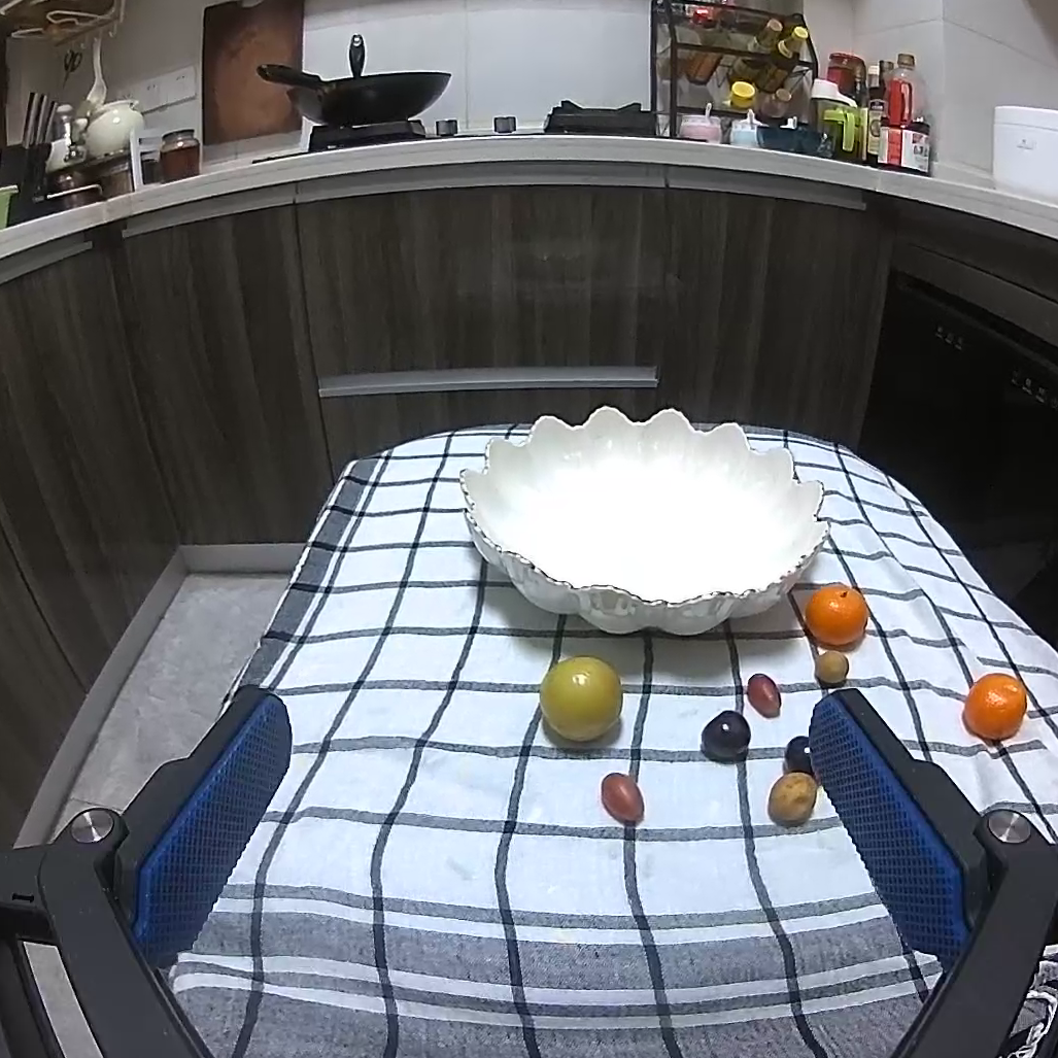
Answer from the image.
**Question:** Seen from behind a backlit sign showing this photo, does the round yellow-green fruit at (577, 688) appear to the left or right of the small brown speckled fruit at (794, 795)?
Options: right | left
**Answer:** right

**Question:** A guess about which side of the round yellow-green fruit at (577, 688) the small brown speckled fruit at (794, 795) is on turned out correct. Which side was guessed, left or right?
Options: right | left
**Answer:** right

